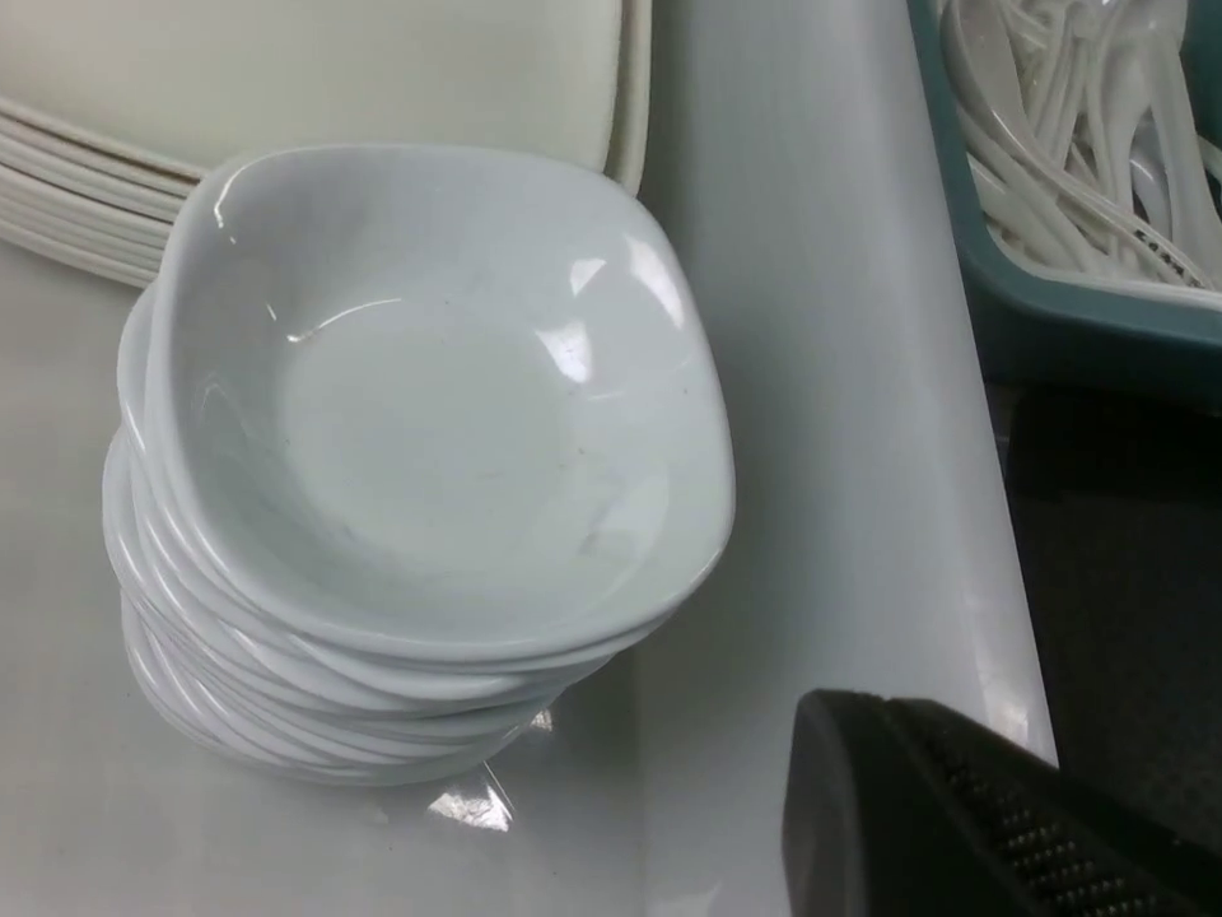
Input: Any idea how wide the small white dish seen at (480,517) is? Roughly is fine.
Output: Looks like 13 centimeters.
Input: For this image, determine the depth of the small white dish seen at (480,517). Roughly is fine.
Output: Looks like 26 centimeters.
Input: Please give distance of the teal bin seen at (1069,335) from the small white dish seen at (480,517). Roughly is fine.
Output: Estimated: 26 centimeters.
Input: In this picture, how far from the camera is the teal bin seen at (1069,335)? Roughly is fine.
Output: Roughly 40 centimeters from the viewpoint.
